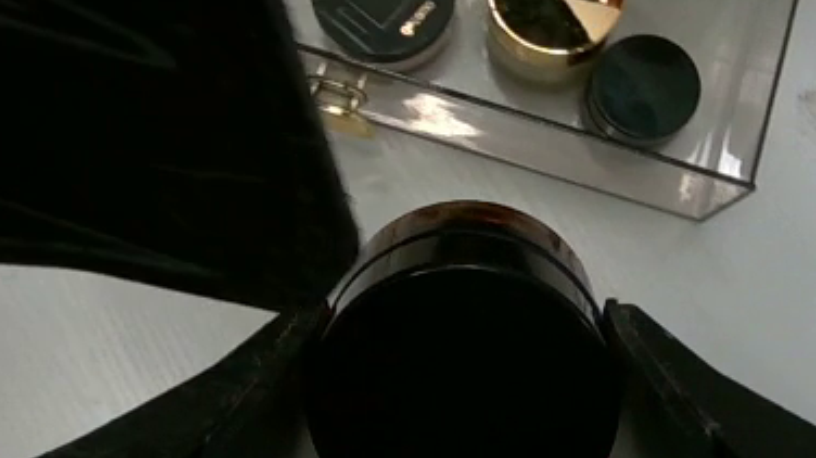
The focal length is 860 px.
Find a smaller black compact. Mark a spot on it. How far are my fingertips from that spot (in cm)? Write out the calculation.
Where the fingertips would meet: at (463, 318), depth ≈ 14.9 cm
Smaller black compact: at (645, 87), depth ≈ 34.7 cm
Ahead = object depth − fingertip depth = 34.7 − 14.9 = 19.8 cm
Right of the fingertips ≈ 7.4 cm
Down from the fingertips ≈ -6.6 cm
Straight-line distance = √(ahead² + right² + down²) = √(19.8² + 7.4² + (-6.6)²) = 22.1 cm
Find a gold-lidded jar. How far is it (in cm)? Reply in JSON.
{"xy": [552, 3], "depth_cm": 34.0}
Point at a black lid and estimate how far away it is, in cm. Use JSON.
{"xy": [461, 411], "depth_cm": 12.1}
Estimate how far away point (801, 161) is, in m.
0.38
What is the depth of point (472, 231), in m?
0.13
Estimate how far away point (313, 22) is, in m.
0.39
